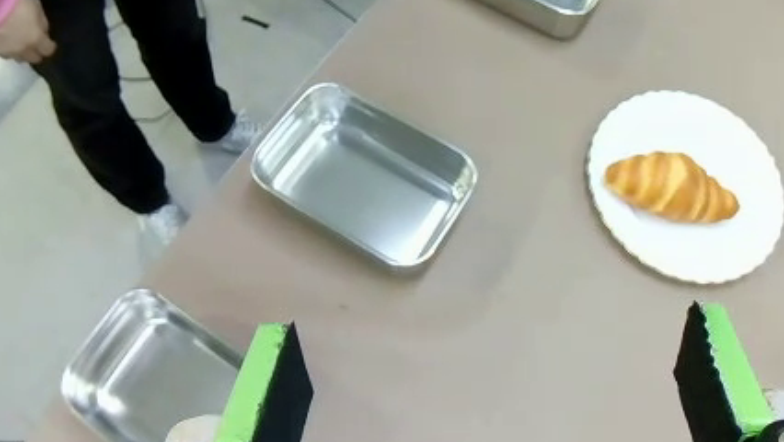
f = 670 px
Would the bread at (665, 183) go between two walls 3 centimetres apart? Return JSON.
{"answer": false}
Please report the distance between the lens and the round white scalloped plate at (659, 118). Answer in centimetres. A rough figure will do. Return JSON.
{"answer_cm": 70}
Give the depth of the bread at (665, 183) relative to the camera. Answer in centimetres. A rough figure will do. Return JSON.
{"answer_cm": 62}
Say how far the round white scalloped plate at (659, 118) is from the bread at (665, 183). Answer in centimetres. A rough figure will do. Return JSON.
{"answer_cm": 10}
